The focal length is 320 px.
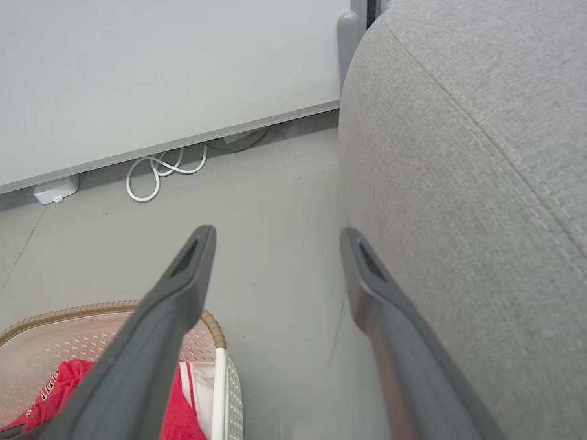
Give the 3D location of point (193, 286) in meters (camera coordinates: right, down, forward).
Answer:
(-0.026, 0.017, 0.081)

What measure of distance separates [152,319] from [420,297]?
168 millimetres

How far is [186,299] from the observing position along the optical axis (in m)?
0.079

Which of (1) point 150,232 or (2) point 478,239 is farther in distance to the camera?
(1) point 150,232

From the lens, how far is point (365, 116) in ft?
0.885

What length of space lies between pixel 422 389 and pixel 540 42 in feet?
0.674

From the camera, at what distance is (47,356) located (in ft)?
1.200

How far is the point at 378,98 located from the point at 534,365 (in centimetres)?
20.1

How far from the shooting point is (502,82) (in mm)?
168

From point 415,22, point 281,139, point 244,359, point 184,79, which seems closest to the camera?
point 415,22

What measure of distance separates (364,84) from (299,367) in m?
0.353

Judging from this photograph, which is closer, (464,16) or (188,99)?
(464,16)

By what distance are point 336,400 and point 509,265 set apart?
33.3 centimetres

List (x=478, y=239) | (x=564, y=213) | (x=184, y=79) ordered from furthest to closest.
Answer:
(x=184, y=79)
(x=478, y=239)
(x=564, y=213)

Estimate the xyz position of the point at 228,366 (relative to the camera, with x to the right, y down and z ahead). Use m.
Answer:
(-0.060, 0.135, 0.289)

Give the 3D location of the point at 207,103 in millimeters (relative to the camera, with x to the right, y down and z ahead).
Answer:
(-172, -234, 622)

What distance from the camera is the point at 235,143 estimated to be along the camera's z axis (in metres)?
0.750

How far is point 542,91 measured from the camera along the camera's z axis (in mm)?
153

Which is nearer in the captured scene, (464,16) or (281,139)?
(464,16)

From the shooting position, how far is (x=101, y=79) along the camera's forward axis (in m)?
0.549

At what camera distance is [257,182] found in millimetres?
665

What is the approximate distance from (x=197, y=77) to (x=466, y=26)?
19.40 inches

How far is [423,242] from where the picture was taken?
18.8 centimetres
